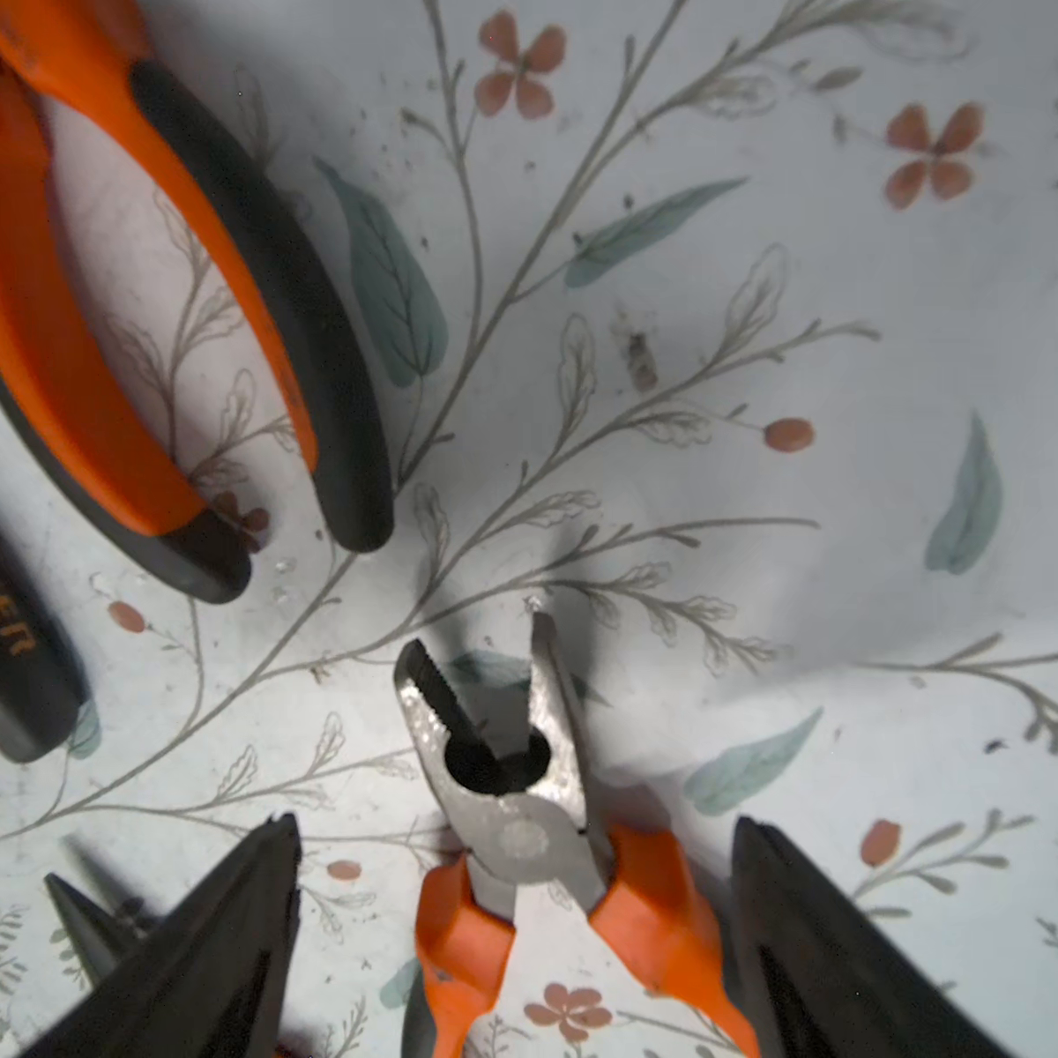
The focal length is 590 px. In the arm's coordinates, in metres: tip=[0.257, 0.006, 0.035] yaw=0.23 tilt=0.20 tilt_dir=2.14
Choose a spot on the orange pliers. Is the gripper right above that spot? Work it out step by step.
Orange pliers: at (502, 773)
Where the gripper would land: (529, 798)
Offset right in the image ~ -0.005 m
Offset up in the image ~ 0.000 m
Image right, in the arm's axes = (cos(yaw), sin(yaw)) = (cos(0.23), sin(0.23)) = (0.974, 0.228)
Image up, in the arm's axes = (-sin(yaw), cos(yaw)) = (-0.228, 0.974)
Move = offset right * image right + offset up * image up = -0.005 * (0.974, 0.228) + 0.000 * (-0.228, 0.974) = (-0.005, -0.001) m
Goal = tip + move = (0.257, 0.006) + (-0.005, -0.001) = (0.252, 0.005) m
Distance to move = sqrt((-0.005)**2 + (-0.001)**2) = 0.005 m
Lined up (within 0.02 m)? 0.005 < 0.02, so yes
